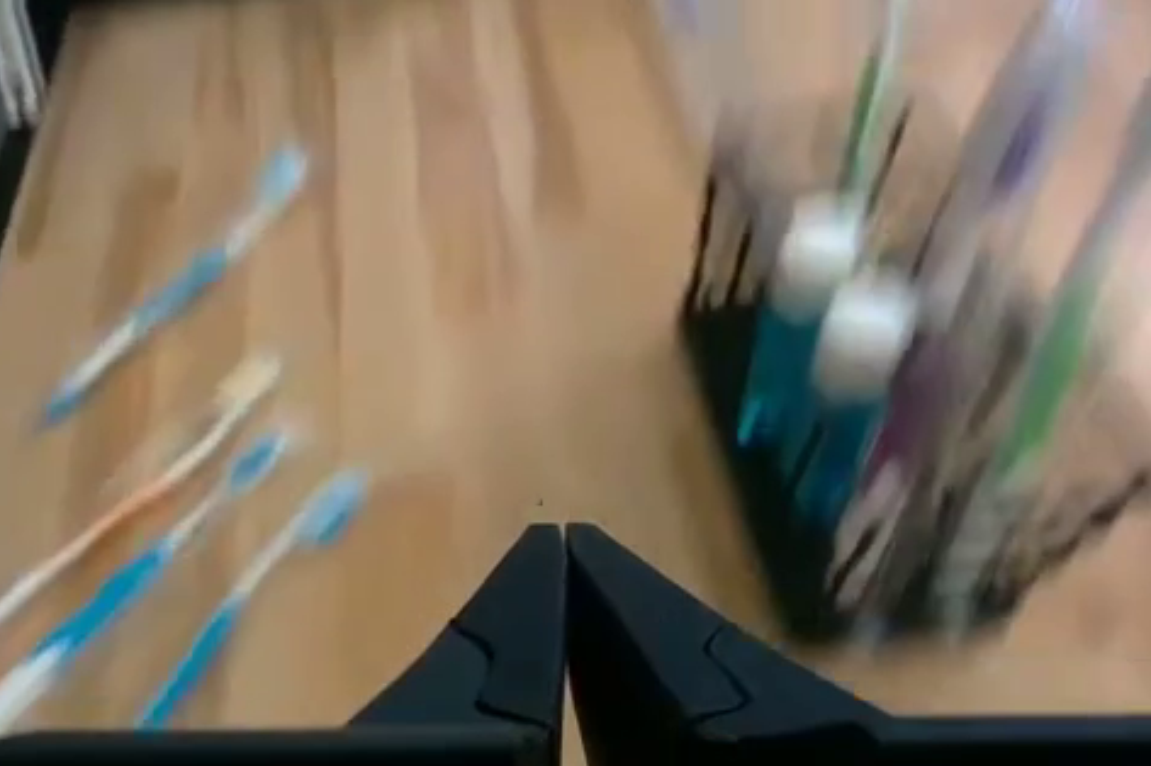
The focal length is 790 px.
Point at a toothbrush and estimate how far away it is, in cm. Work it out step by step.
Location: (322, 519)
Opposite edges: (146, 708), (361, 475)
Span in the image = sqrt((361 - 146)^2 + (708 - 475)^2) = 317 px
True span ≈ 11.5 cm
Depth = focal length * true span / span in the image = 790 * 11.5 / 317 = 28.7 cm
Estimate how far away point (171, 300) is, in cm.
38.5
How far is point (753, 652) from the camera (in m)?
0.07
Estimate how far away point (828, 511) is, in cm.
27.0
